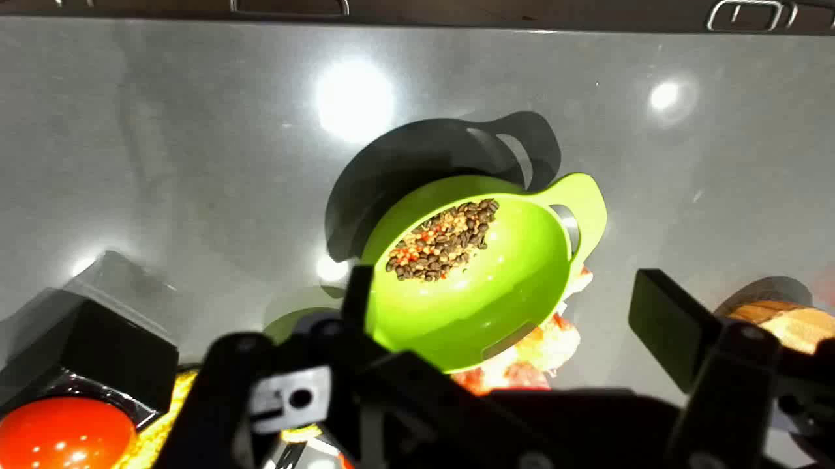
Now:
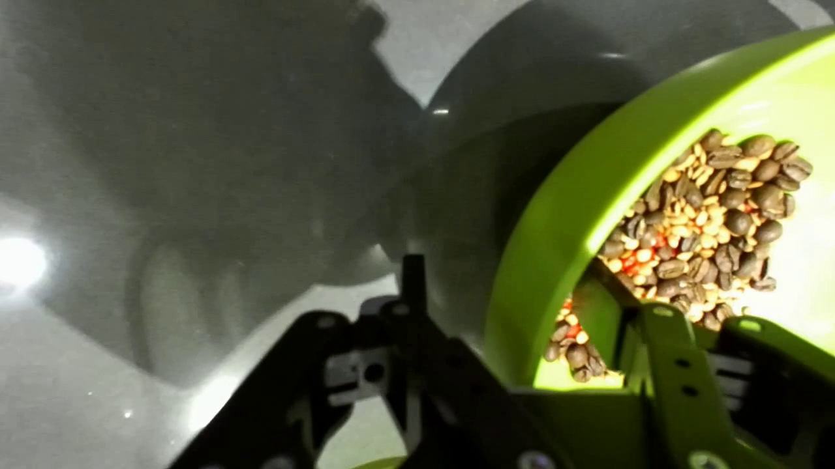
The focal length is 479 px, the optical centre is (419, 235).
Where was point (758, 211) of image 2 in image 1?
[482, 223]
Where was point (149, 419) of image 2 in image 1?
[201, 289]
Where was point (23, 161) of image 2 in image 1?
[163, 176]
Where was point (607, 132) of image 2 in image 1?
[413, 203]
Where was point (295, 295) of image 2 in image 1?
[278, 240]
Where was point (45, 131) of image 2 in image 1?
[175, 165]
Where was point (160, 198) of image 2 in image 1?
[223, 195]
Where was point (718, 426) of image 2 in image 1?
on the gripper
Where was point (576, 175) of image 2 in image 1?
[400, 218]
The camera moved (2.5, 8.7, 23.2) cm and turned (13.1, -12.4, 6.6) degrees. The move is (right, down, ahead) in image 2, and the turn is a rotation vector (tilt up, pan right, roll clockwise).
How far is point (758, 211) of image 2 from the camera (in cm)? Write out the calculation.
In image 1: (482, 223)
Lens distortion: small
Without the rotation = (482, 223) rotated by (-13.1, 12.4, -6.6) degrees = (600, 322)
Disparity in x = 600 - 758 = -158 px
Pixels from centre = 600 - 419 = 181 px
Depth = (focal length * move right - pixels from centre * move ahead) / disparity = (479 * 2.5 - 181 * 23.2) / (-158) = (1197.5 - 4199.2) / (-158) = -3001.7 / (-158) = 19.0 cm
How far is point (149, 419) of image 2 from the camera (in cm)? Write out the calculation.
In image 1: (201, 289)
Lens distortion: small
Without the rotation = (201, 289) rotated by (-13.1, 12.4, -6.6) degrees = (322, 416)
Disparity in x = 322 - 149 = 173 px
Pixels from centre = 322 - 419 = -97 px
Depth = (focal length * move right - pixels from centre * move ahead) / disparity = (479 * 2.5 - (-97) * 23.2) / 173 = (1197.5 - (-2250.4)) / 173 = 3447.9 / 173 = 19.9 cm
